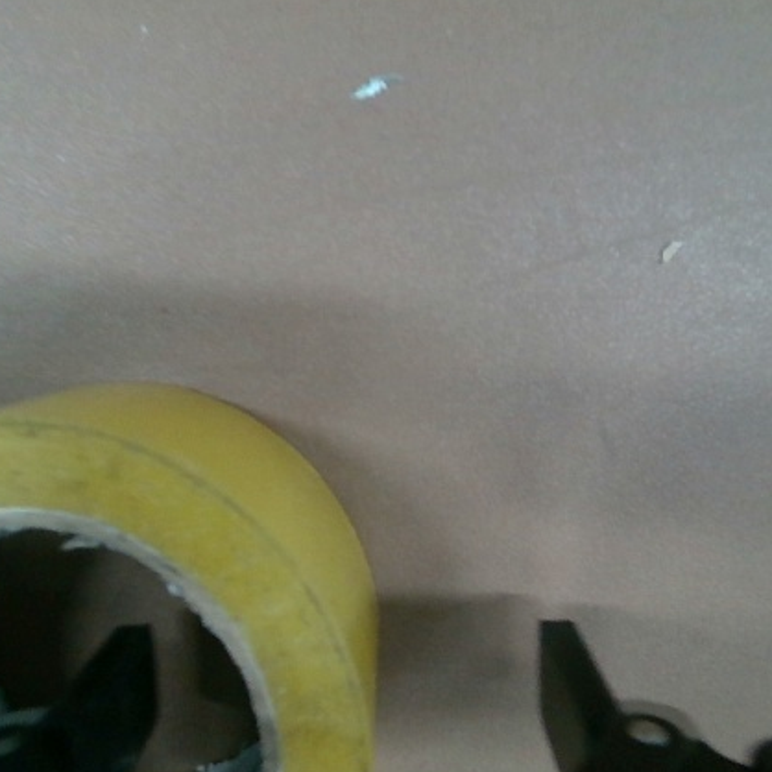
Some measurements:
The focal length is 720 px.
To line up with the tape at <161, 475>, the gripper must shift left.
